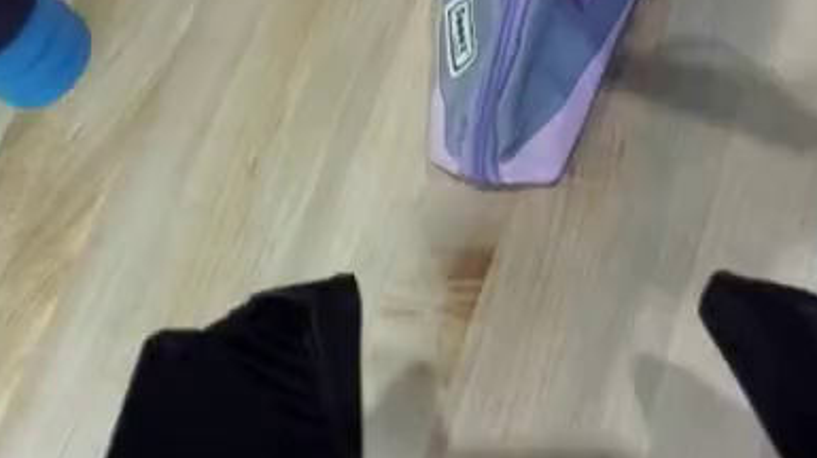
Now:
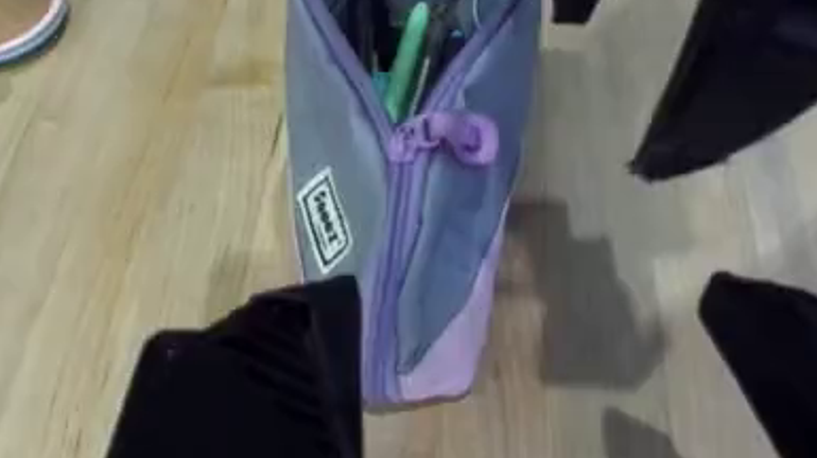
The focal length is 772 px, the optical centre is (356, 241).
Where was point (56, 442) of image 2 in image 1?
[239, 163]
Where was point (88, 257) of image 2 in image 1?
[277, 27]
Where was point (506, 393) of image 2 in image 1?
[575, 189]
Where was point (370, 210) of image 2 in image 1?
[482, 25]
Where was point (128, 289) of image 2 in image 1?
[303, 57]
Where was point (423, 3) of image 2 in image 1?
out of view
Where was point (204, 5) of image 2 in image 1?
out of view
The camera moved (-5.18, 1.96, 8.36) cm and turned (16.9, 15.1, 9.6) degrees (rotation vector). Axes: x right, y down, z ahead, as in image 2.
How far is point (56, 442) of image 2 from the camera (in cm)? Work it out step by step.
Match in image 1: (239, 163)
Lens distortion: small
Without the rotation = (239, 163) rotated by (-16.9, -15.1, -9.6) degrees = (19, 438)
Disparity in x = 19 - 56 = -37 px
Pixels from centre = 19 - 356 = -337 px
Depth = (focal length × move right - pixels from centre × move ahead) / disparity = (772 × (-5.18) - (-337) × 8.36) / (-37) = (-3998.96 - (-2817.32)) / (-37) = -1181.64 / (-37) = 31.9 cm
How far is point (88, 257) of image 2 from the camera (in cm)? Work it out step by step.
Match in image 1: (277, 27)
Lens distortion: small
Without the rotation = (277, 27) rotated by (-16.9, -15.1, -9.6) degrees = (49, 288)
Disparity in x = 49 - 88 = -39 px
Pixels from centre = 49 - 356 = -307 px
Depth = (focal length × move right - pixels from centre × move ahead) / disparity = (772 × (-5.18) - (-307) × 8.36) / (-39) = (-3998.96 - (-2566.52)) / (-39) = -1432.44 / (-39) = 36.7 cm
